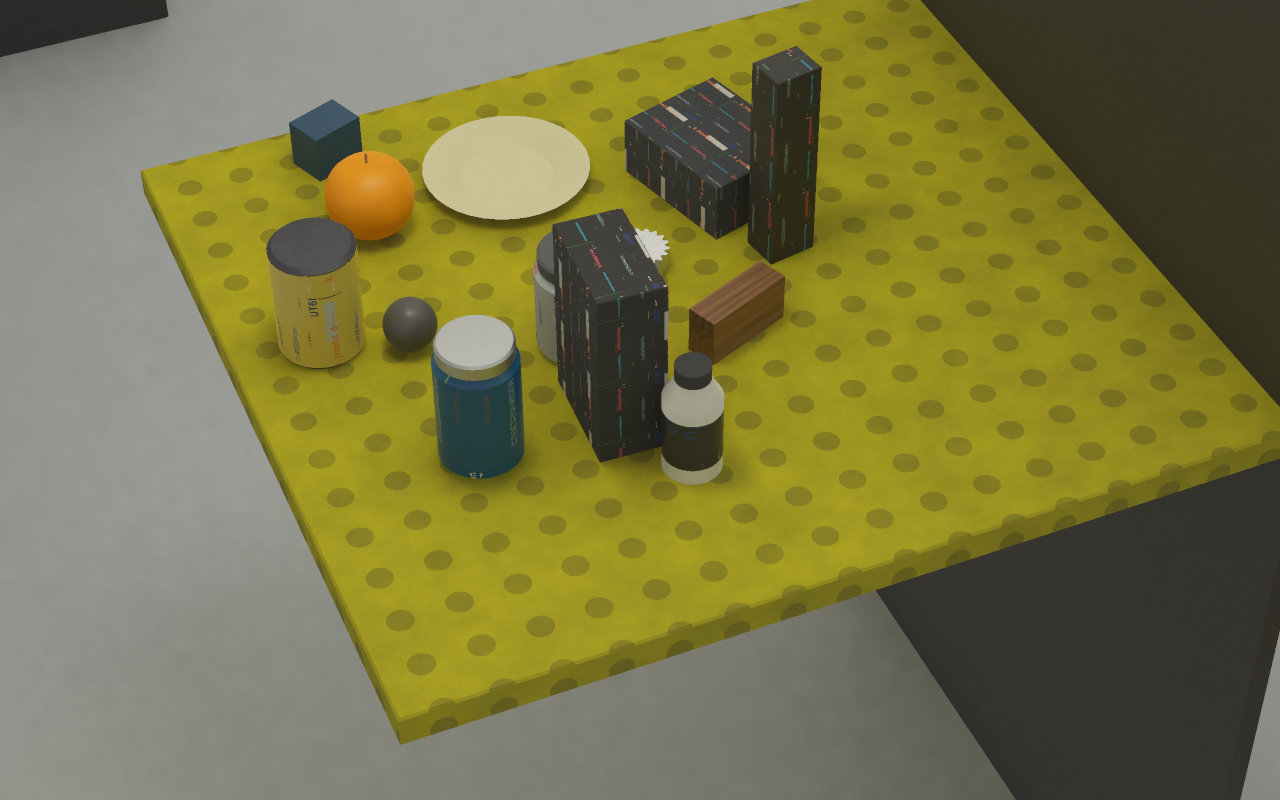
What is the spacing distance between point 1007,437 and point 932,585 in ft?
2.87

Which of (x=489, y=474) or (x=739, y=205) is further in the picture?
(x=739, y=205)

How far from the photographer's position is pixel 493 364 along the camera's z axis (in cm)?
205.8

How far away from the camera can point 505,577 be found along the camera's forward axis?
2060 mm

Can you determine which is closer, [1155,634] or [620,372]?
[620,372]

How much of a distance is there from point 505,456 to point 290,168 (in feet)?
1.50

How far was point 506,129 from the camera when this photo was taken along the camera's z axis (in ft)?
8.06

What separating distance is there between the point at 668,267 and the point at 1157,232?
42.5 cm

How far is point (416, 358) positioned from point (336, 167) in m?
0.20

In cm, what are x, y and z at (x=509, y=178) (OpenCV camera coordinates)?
(-11.8, -20.1, 241.6)

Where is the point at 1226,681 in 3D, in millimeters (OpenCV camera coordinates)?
(532, 255, 2417)

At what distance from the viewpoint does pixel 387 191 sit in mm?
2313

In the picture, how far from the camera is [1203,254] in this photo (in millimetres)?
2242

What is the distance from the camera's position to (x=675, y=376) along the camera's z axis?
2.08 metres

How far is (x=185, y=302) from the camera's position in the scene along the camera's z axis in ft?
11.80

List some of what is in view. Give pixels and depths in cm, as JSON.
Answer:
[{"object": "box", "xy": [783, 153], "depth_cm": 225.3}, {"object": "block", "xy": [736, 312], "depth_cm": 222.2}]

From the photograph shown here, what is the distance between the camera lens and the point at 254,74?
397.7 centimetres
